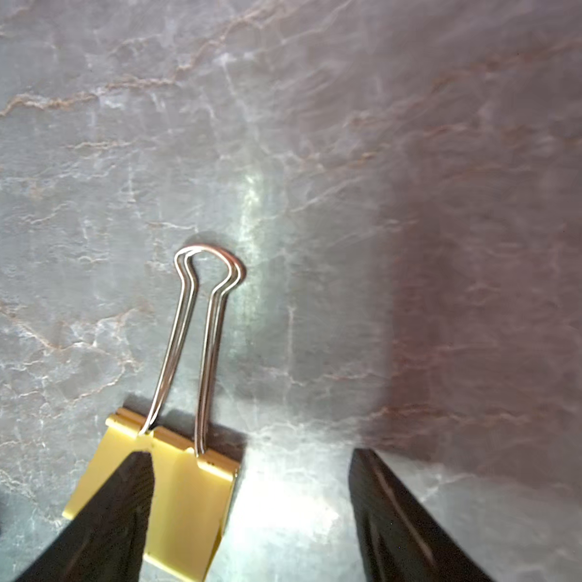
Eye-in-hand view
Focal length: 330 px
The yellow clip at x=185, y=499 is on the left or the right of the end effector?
Left
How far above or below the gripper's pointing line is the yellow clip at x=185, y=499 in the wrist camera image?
Down 0.9 inches
